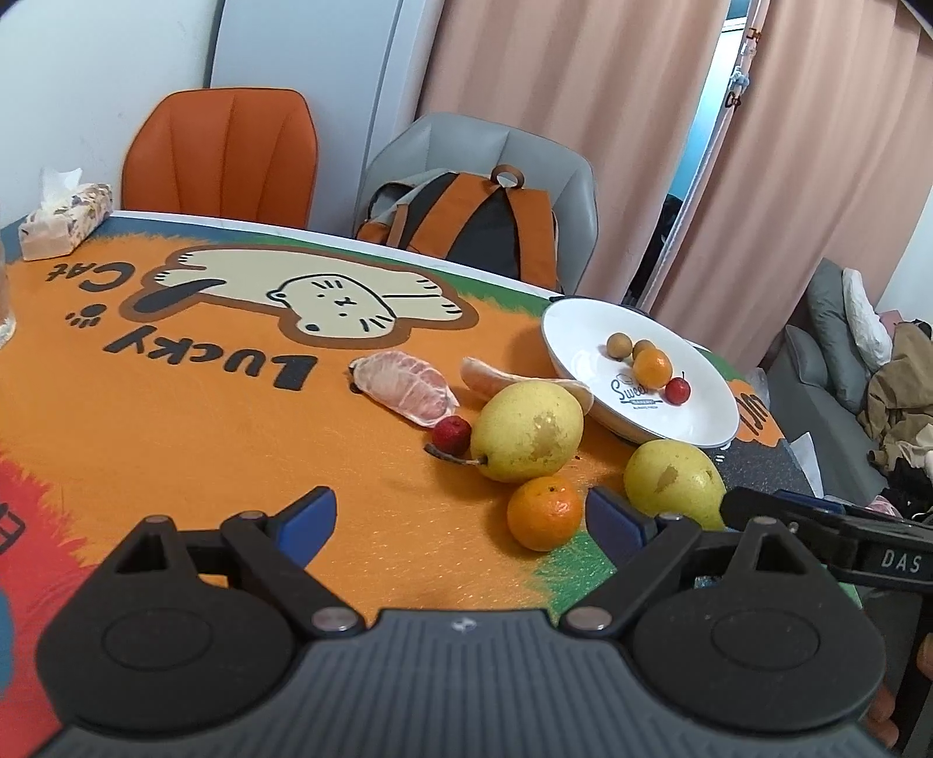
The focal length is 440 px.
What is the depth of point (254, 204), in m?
0.87
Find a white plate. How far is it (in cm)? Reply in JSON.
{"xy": [572, 333], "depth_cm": 40.5}
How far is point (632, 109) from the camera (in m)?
1.19
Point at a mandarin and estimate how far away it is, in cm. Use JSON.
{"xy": [546, 513], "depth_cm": 22.4}
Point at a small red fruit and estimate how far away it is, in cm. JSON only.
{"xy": [451, 433], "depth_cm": 26.9}
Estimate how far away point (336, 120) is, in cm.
88.0
